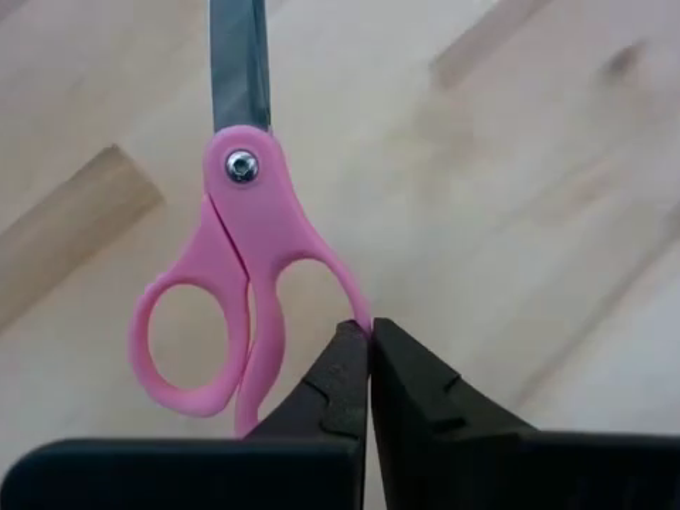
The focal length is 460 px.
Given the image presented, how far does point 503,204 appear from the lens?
6.60 inches

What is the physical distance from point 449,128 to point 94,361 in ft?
0.45

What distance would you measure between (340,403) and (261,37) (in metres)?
0.07

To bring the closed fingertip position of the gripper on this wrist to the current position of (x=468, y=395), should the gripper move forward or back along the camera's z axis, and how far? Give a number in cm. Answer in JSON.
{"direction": "back", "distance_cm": 4.0}

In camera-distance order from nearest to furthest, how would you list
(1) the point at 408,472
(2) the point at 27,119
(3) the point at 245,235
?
(1) the point at 408,472 < (3) the point at 245,235 < (2) the point at 27,119

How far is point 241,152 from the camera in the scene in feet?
0.28

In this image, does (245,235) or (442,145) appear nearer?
(245,235)

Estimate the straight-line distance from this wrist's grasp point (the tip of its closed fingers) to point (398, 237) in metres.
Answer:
0.06

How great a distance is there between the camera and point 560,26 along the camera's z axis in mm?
169

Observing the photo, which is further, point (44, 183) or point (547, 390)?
point (547, 390)

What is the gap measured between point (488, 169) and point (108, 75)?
0.416 ft

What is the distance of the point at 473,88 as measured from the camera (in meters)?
0.16

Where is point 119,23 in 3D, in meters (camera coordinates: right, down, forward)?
(-0.064, -0.068, 0.131)

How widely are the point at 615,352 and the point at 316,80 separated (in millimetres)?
155

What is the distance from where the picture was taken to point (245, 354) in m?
0.10

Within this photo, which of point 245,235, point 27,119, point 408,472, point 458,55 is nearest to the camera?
point 408,472

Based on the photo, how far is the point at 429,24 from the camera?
156 mm

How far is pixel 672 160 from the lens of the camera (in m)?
0.19

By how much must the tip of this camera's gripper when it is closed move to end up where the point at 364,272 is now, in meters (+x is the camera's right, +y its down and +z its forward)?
(0.003, -0.014, 0.046)

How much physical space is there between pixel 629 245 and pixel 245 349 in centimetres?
16.2

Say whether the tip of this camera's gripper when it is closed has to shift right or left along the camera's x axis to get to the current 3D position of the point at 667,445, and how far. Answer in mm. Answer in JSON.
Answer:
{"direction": "right", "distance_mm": 20}

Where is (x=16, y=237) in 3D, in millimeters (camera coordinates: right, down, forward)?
(-93, -5, 127)

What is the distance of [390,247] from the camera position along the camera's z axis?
0.16 m

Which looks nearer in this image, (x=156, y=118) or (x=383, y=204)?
(x=156, y=118)

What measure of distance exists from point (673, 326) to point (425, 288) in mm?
113

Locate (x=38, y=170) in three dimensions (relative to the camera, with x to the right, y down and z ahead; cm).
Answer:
(-8.7, -2.4, 12.7)

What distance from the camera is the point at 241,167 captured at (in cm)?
8.7
